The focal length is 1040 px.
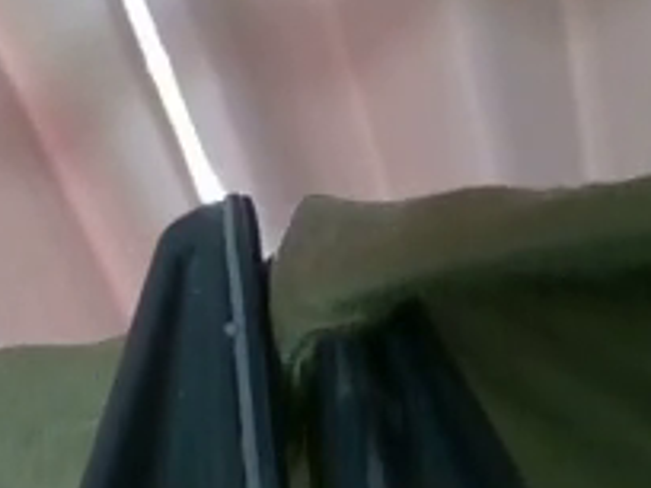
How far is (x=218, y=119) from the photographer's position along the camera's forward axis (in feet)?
2.35

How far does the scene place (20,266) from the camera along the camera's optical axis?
808mm

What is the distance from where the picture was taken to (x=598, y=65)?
721 millimetres

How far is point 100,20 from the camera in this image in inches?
26.26

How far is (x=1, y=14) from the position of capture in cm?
67.5

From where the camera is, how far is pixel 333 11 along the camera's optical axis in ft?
2.28

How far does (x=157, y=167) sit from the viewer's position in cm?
74.4

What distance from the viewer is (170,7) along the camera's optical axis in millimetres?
665

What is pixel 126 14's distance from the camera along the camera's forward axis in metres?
0.67

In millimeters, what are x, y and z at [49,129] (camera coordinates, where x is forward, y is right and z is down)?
(737, -198, -83)
